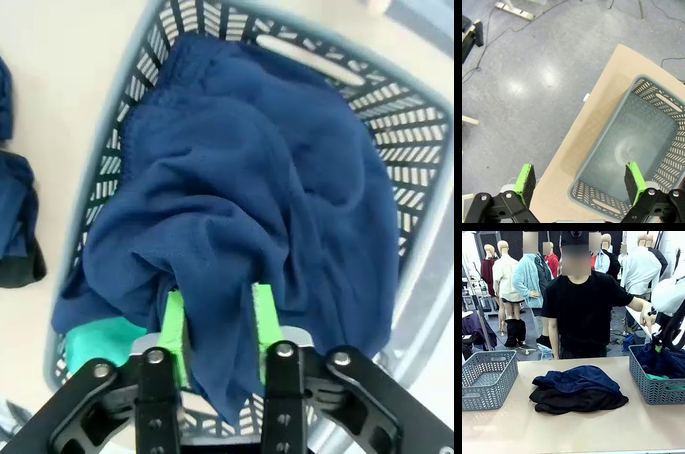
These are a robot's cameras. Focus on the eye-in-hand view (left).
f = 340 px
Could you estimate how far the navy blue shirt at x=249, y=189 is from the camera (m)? 0.154 meters
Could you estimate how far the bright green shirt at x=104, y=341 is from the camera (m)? 0.227 meters
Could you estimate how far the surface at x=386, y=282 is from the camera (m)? 0.186 meters
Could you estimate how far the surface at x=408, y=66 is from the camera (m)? 0.301 meters
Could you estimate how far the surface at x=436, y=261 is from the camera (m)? 1.321 meters
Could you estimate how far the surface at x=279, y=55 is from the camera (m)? 0.218 meters
